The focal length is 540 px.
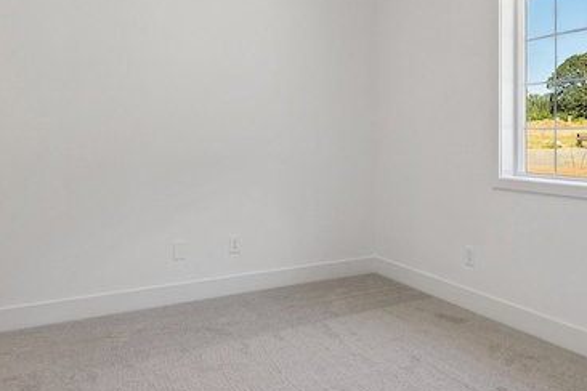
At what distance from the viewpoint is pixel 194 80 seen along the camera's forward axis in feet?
12.7

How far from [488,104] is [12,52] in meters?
2.98

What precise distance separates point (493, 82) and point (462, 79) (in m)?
0.29

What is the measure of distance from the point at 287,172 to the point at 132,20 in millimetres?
1567

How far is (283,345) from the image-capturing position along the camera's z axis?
310 centimetres

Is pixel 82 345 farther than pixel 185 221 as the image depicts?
No

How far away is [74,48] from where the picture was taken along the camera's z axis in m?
3.50

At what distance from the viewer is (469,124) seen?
3.54 m

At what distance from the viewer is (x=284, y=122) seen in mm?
4225

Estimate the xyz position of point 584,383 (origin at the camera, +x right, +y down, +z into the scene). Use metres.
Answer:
(1.39, 0.90, 2.49)

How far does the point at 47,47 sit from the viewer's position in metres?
3.43

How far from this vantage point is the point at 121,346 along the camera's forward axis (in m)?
3.13

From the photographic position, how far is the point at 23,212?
344 cm

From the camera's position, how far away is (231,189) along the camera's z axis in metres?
4.06

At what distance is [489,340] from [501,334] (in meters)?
0.14

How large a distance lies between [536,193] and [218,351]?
2.04 m

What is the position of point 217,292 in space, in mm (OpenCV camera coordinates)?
(-551, 710, 4022)

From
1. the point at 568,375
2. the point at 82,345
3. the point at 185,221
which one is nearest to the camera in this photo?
the point at 568,375

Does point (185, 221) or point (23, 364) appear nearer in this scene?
point (23, 364)

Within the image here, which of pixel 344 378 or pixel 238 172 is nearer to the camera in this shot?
pixel 344 378

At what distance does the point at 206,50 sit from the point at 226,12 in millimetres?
336

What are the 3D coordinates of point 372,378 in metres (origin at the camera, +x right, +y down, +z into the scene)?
(0.39, 0.90, 2.64)

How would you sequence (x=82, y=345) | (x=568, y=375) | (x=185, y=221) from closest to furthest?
1. (x=568, y=375)
2. (x=82, y=345)
3. (x=185, y=221)
